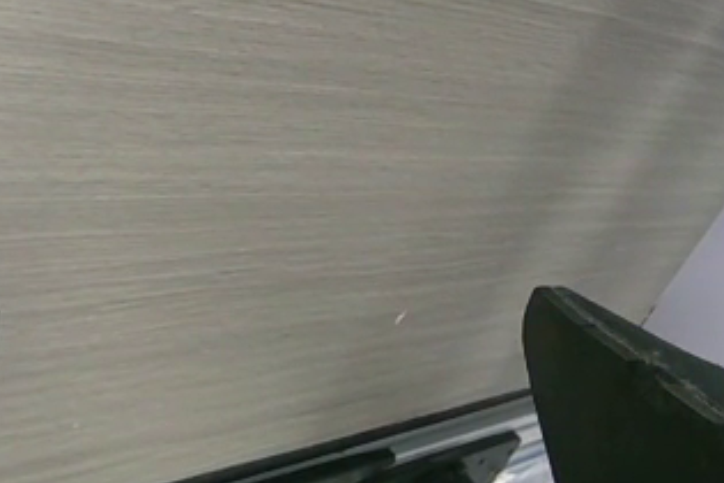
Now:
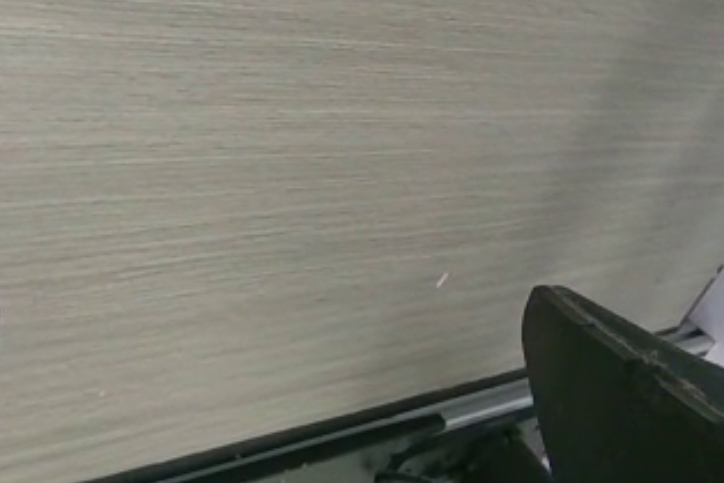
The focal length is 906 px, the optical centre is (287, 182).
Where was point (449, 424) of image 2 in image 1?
[398, 458]
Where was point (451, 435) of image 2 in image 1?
[400, 469]
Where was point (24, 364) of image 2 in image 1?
[3, 395]
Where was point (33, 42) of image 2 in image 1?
[41, 81]
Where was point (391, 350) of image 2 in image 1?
[350, 385]
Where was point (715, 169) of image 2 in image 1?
[652, 214]
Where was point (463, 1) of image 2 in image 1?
[435, 52]
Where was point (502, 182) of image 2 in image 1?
[460, 224]
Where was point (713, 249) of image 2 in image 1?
[647, 291]
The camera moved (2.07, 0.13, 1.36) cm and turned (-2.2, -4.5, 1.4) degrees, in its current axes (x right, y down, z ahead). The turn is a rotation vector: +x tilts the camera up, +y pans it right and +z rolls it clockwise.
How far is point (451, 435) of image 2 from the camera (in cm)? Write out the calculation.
In image 1: (400, 469)
Lens distortion: small
Corrected for the turn = (400, 469) rotated by (2.2, 4.5, -1.4) degrees = (478, 431)
Parallax in x = 478 - 451 = 27 px
Pixels from centre = 478 - 287 = 191 px
Depth = (focal length × move right - pixels from centre × move ahead) / parallax = (906 × 2.07 - 191 × 1.36) / 27 = (1875.42 - 259.76) / 27 = 1615.66 / 27 = 59.8 cm
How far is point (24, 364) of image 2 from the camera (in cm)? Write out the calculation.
In image 1: (3, 395)
Lens distortion: small
Corrected for the turn = (3, 395) rotated by (2.2, 4.5, -1.4) degrees = (86, 360)
Parallax in x = 86 - 24 = 62 px
Pixels from centre = 86 - 287 = -201 px
Depth = (focal length × move right - pixels from centre × move ahead) / parallax = (906 × 2.07 - (-201) × 1.36) / 62 = (1875.42 - (-273.36)) / 62 = 2148.78 / 62 = 34.7 cm
